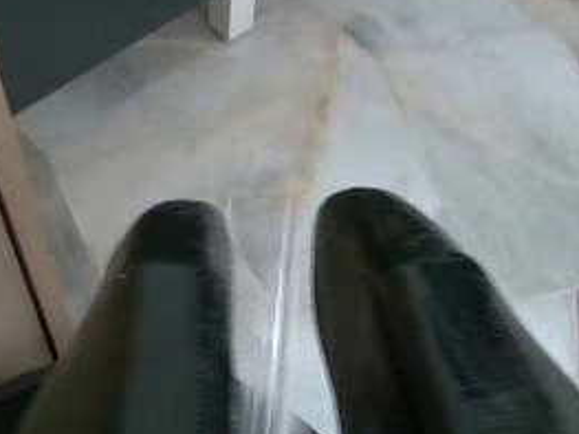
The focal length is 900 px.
**For my depth test, please say which of pixel (18,256) and pixel (573,146) is the farther object.**
pixel (573,146)

**Estimate the camera's range to pixel (445,351). Give it in cm.**
6.8 cm

**Camera-to-pixel (313,109) range (cm)?**
97.3 cm

